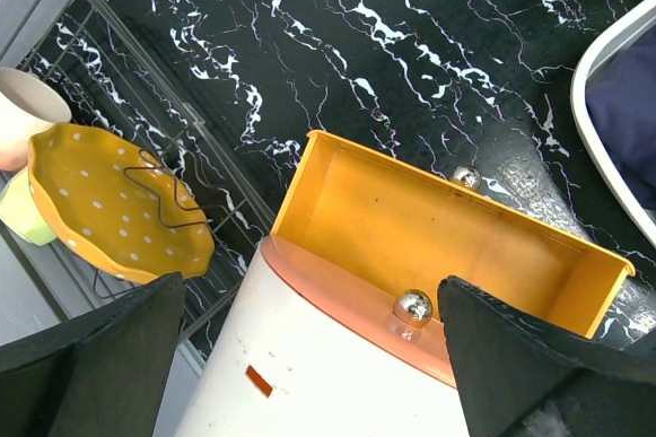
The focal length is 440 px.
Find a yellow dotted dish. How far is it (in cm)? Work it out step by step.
Position in the image: (111, 203)
Edges: (29, 148), (208, 267)
Size in pixels = √((208 − 29)² + (267 − 148)²) = 215 px
Actual size ≈ 18.5 cm
Distance = focal length × actual size / size in pixels = 440 × 18.5 / 215 = 37.9 cm
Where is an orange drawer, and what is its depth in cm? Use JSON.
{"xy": [449, 236], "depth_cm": 35.4}
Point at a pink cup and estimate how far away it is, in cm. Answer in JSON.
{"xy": [9, 118], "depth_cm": 46.7}
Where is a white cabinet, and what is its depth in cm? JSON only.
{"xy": [325, 405], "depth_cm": 22.7}
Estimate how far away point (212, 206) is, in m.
0.472
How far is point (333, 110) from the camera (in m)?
0.476
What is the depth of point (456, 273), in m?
0.354
